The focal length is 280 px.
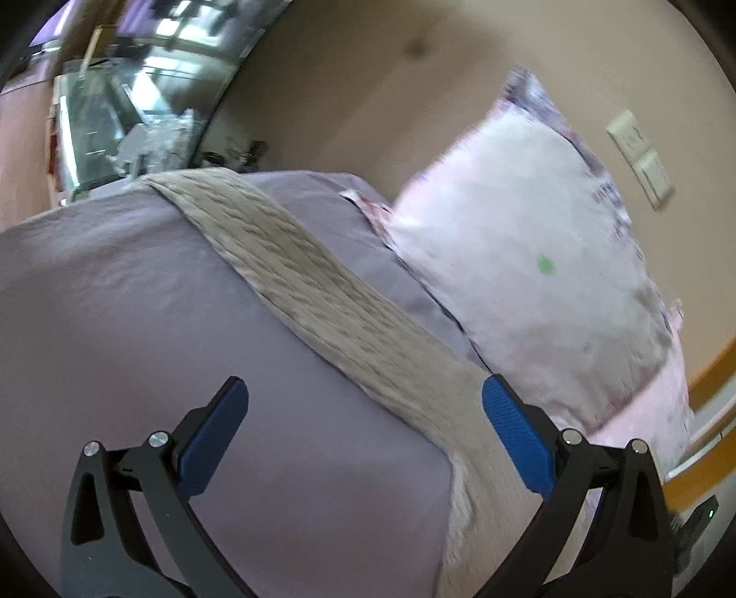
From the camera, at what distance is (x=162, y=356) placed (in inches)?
4.15

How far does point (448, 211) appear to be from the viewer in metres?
0.287

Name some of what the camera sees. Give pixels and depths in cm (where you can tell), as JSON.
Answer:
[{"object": "bed", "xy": [114, 322]}, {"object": "pillow", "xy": [529, 258], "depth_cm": 26.1}]

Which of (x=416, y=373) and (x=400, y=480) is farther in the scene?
(x=416, y=373)

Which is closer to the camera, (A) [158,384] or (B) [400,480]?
(A) [158,384]

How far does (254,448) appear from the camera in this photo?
113 millimetres

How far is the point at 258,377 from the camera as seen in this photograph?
0.137 m

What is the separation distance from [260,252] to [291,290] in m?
0.035

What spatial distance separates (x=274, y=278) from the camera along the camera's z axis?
0.584 ft

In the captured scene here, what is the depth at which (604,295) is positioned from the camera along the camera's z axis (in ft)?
0.810

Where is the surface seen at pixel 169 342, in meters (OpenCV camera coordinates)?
(-0.095, 0.019, 0.112)

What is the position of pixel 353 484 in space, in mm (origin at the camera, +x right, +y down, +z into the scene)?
(-8, 100, 134)

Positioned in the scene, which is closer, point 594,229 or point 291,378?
point 291,378

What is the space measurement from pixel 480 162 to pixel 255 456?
0.345 meters

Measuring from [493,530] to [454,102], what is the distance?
55.5 cm

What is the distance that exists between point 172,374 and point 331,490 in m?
0.098

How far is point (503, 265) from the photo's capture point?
27.0 centimetres

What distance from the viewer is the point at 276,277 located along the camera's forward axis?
180mm
